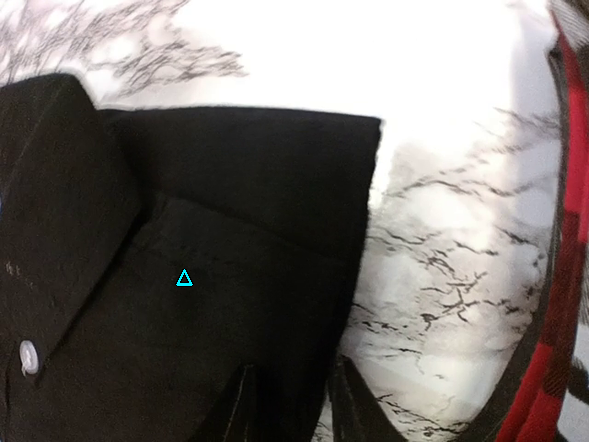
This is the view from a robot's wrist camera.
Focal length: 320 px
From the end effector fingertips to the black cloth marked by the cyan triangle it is 4.9 centimeters.
